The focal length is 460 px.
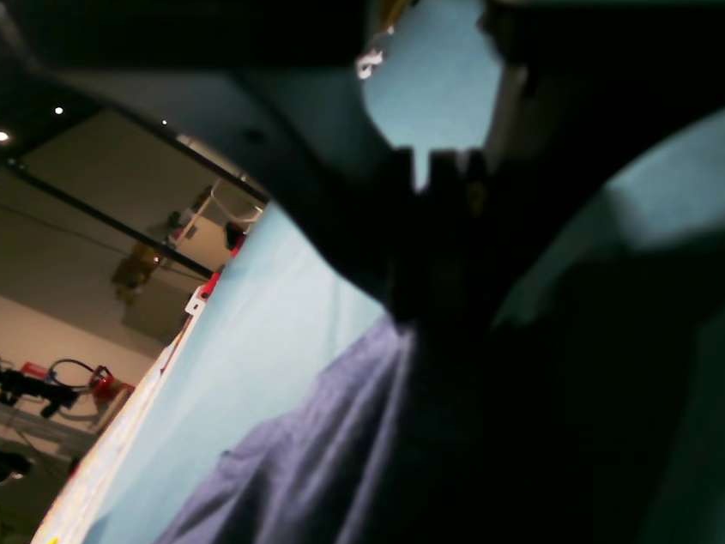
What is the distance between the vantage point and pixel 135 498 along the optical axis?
0.450 m

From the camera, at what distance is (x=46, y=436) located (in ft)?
5.329

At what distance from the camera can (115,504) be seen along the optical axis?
517 millimetres

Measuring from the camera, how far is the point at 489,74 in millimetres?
253

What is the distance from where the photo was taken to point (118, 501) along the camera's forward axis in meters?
0.505

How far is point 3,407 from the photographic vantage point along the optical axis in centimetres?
160.5
